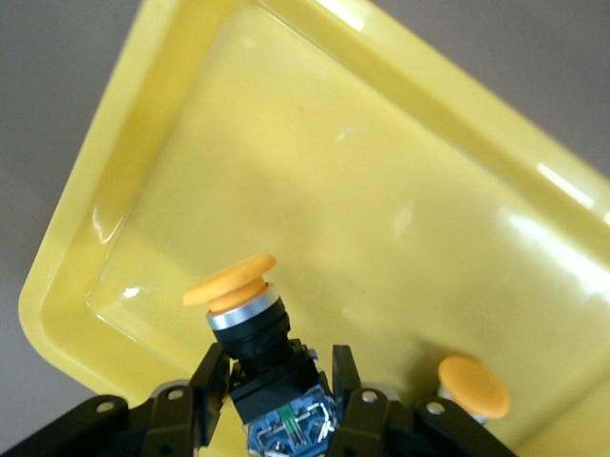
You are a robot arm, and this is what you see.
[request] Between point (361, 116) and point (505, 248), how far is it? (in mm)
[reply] About 104 mm, straight-line.
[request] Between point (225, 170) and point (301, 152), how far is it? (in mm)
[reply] About 44 mm, straight-line.
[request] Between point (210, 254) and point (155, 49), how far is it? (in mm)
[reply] About 112 mm, straight-line.
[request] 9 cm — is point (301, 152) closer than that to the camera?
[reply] No.
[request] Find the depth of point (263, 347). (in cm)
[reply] Depth: 13.6 cm.
